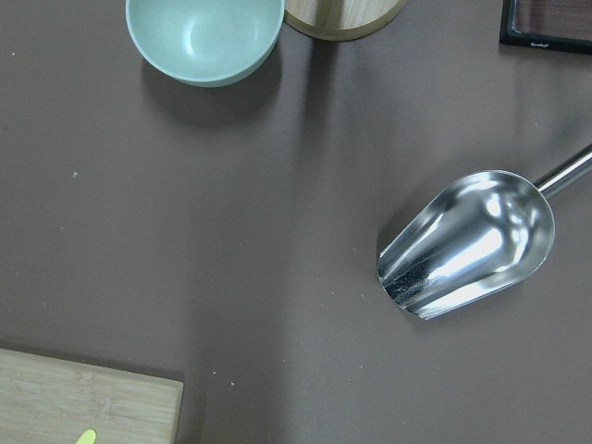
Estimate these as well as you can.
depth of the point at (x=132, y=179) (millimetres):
404
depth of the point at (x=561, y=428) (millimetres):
373
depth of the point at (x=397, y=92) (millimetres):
400
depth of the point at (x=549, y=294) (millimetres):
382
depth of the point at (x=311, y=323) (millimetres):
388
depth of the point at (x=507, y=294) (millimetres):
383
